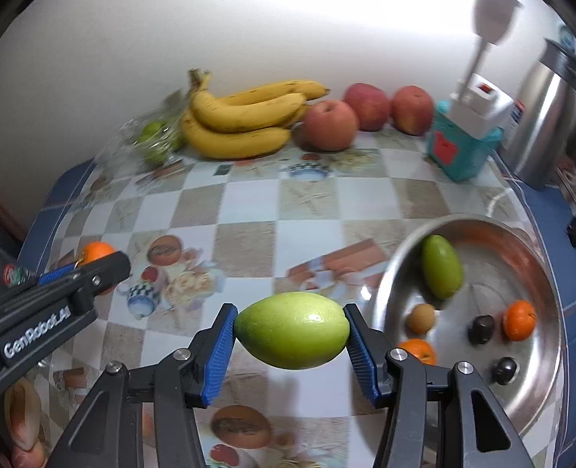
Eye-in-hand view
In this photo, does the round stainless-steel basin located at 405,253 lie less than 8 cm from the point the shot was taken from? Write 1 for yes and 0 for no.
0

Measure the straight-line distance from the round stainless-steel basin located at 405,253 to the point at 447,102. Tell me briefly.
approx 22.1 cm

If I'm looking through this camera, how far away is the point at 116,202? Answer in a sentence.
It's roughly 31.1 cm from the lens.

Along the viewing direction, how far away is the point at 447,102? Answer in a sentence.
I'd estimate 22.2 cm.

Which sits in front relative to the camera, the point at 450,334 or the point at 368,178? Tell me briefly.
Closer: the point at 450,334

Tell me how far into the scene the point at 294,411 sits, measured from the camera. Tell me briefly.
Depth: 15.1 cm.

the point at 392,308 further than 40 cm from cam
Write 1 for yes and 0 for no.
0

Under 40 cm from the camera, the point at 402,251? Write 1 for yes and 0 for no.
1

